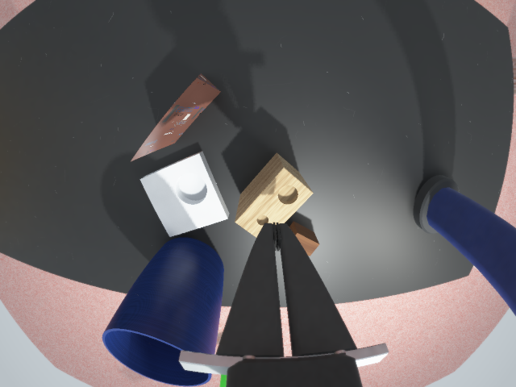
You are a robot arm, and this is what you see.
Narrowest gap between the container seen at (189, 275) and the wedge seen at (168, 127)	12.0 centimeters
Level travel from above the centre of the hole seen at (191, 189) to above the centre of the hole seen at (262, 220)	8.1 centimeters
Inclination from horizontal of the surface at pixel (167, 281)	89 deg
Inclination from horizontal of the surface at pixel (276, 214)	0 deg
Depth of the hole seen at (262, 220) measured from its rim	0.5 centimeters
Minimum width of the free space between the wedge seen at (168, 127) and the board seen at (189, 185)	2.1 centimeters
